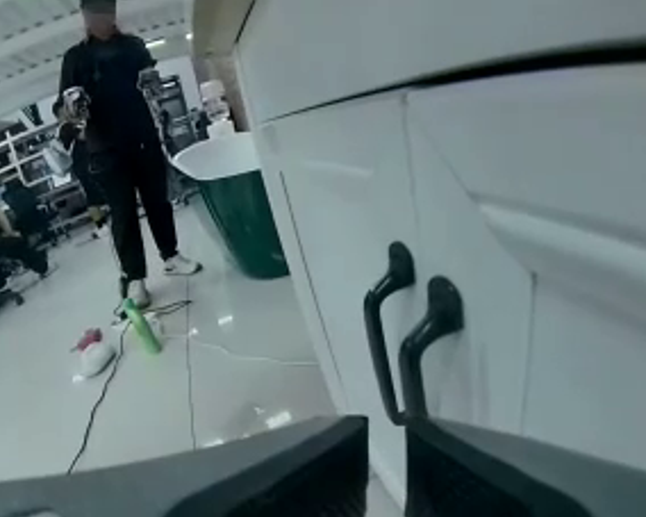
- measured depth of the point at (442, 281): 11.6 centimeters.
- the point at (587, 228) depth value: 5.5 centimeters.
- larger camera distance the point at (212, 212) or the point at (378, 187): The point at (212, 212).
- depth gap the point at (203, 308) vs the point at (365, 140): 136.2 centimeters.
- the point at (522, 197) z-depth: 7.0 centimeters.
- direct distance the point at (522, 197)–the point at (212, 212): 156.4 centimeters.
